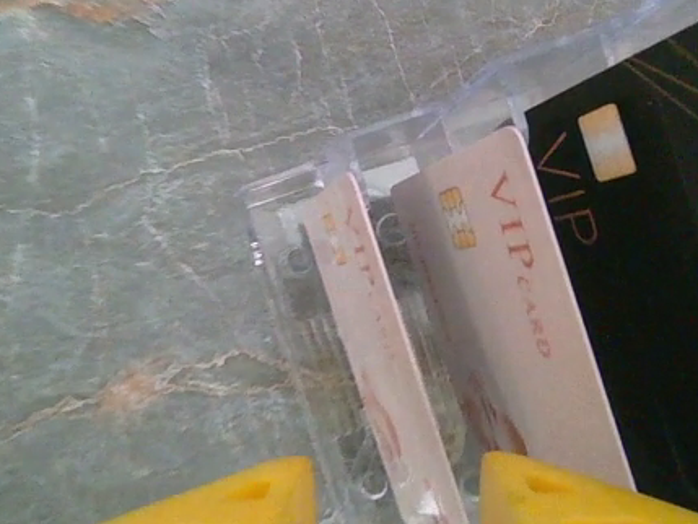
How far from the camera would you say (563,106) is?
0.325 feet

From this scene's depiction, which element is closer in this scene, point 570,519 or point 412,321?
point 570,519

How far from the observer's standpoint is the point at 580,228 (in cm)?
10.3

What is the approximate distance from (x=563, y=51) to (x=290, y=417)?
0.397 ft

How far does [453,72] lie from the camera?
0.165 m

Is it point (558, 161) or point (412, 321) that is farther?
point (412, 321)

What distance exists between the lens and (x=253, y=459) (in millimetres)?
170

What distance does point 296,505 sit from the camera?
0.080m

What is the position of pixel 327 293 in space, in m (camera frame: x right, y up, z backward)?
(-0.005, -0.008, -0.163)

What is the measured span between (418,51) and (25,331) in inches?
4.95

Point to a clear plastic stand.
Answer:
(331, 394)

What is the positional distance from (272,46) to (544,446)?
0.388 feet

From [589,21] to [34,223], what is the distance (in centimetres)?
15.6

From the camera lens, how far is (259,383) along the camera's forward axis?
0.555ft

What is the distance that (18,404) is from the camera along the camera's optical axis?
0.171 meters

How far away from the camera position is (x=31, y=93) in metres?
0.168

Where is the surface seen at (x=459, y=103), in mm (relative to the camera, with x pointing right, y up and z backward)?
(29, 42, -165)
